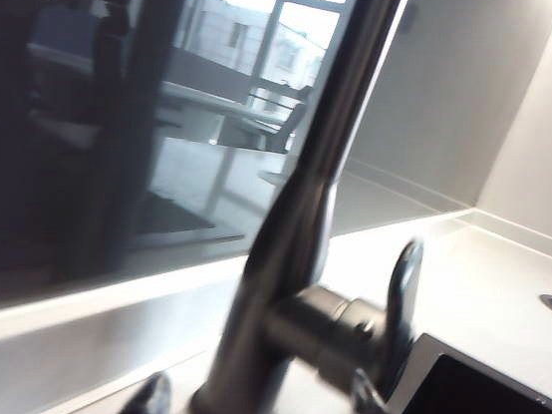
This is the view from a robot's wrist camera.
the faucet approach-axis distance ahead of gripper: 94 millimetres.
